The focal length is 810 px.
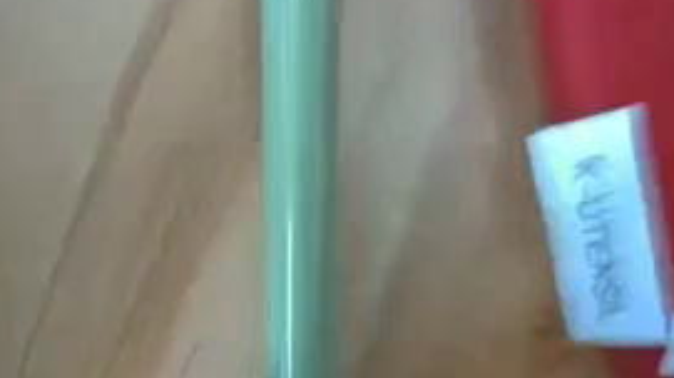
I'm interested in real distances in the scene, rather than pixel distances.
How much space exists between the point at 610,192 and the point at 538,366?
0.022 meters

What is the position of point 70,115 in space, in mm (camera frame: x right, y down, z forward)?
(-33, -9, 96)

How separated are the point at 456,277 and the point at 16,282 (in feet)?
0.178

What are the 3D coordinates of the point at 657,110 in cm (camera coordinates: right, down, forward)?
(3.4, -0.8, 9.3)

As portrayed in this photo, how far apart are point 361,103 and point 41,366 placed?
0.169 feet

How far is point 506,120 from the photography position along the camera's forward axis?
3.89 inches

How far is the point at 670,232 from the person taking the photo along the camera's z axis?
93 mm

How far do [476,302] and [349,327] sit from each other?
15 mm

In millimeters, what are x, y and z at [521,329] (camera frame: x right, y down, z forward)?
(22, 17, 99)

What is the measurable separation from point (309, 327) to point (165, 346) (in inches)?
0.80

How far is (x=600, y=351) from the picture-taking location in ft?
0.325

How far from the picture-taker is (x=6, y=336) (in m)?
0.096

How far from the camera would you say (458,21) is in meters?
0.098

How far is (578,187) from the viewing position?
9.5cm

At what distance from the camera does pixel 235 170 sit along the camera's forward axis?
0.097 meters

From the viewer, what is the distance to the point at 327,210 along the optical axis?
9.0 cm

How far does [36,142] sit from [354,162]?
0.039 meters

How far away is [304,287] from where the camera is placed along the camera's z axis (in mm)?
89
